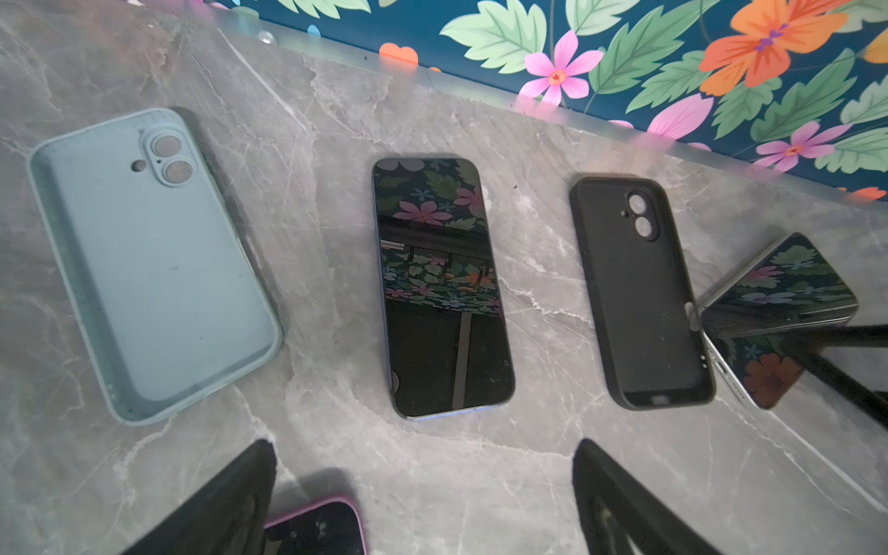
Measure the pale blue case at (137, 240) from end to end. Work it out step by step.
Real size ≈ 16.0 cm
Endpoints: (87, 128), (207, 394)
Apparent size = √((207 − 87)² + (394 − 128)²) = 292 px
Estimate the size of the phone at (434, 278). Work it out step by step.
Real size ≈ 15.1 cm
Endpoints: (414, 158), (457, 412)
Apparent size = √((457 − 414)² + (412 − 158)²) = 258 px
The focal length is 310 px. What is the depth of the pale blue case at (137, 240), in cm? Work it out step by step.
Distance from the camera = focal length × real size ÷ apparent size = 310 × 16.0 ÷ 292 = 17.0 cm
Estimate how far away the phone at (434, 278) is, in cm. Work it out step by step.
Distance from the camera = focal length × real size ÷ apparent size = 310 × 15.1 ÷ 258 = 18.1 cm
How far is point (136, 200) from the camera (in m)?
0.17
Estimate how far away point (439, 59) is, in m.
0.26
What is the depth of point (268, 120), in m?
0.20
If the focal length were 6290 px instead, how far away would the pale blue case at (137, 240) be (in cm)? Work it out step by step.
Distance from the camera = focal length × real size ÷ apparent size = 6290 × 16.0 ÷ 292 = 344.7 cm
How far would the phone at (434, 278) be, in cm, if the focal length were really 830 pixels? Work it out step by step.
Distance from the camera = focal length × real size ÷ apparent size = 830 × 15.1 ÷ 258 = 48.6 cm
